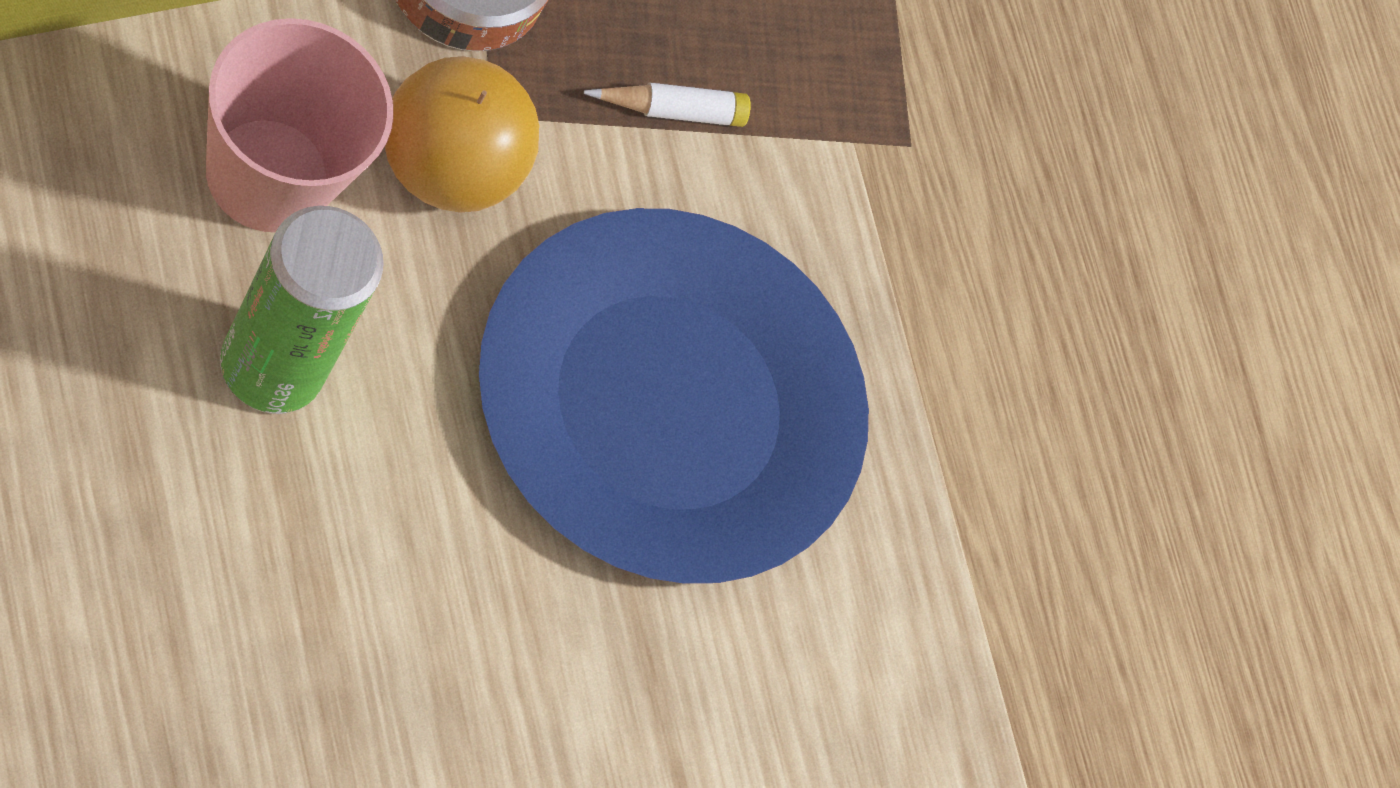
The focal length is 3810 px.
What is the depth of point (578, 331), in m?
1.928
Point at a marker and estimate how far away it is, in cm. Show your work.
Pixel: (680, 103)
Edges: (584, 92), (749, 110)
Span in pixels = √((749 − 584)² + (110 − 92)²) = 166 px
True span ≈ 8.8 cm
Depth = focal length × true span ÷ span in pixels = 3810 × 8.8 ÷ 166 = 202.0 cm
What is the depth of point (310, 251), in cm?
175.4
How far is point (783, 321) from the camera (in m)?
1.959
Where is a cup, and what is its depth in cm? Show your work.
Pixel: (292, 120)
Edges: (211, 192), (358, 44)
Span in pixels = √((358 − 211)² + (192 − 44)²) = 209 px
True span ≈ 10.4 cm
Depth = focal length × true span ÷ span in pixels = 3810 × 10.4 ÷ 209 = 189.6 cm
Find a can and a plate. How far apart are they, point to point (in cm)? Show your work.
Can: pixel (301, 309), depth ≈ 175.4 cm
Plate: pixel (674, 395), depth ≈ 193.1 cm
Offset across the image ≈ 17.5 cm
Depth offset = 193.1 − 175.4 = 17.7 cm
Distance = √(offset across the image² + depth offset²) = √(17.5² + 17.7²) = 24.9 cm
